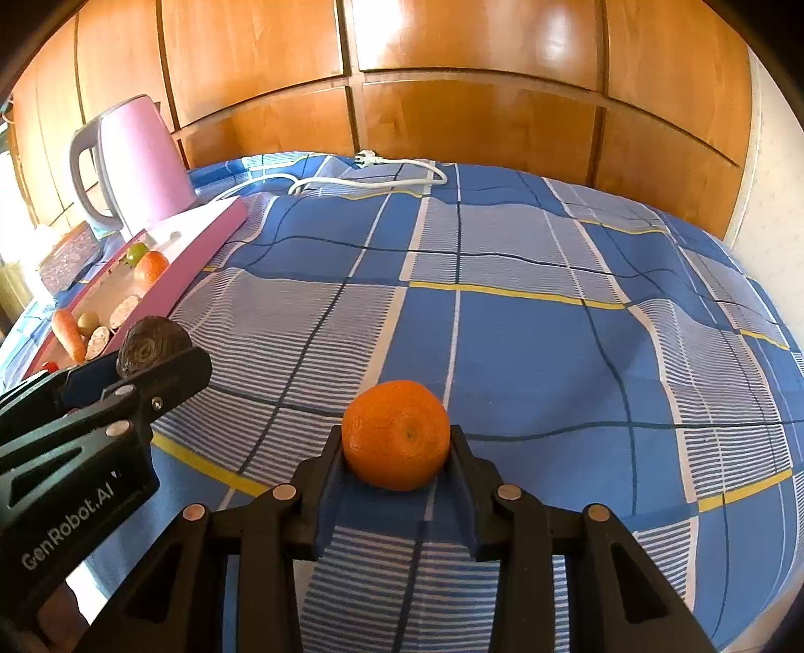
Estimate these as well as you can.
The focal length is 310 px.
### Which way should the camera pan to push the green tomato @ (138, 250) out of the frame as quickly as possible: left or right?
Right

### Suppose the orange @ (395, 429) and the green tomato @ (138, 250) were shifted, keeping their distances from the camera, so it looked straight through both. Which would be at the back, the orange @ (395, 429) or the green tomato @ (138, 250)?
The green tomato

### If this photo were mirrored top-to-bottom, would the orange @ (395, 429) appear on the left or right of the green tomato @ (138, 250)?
Right

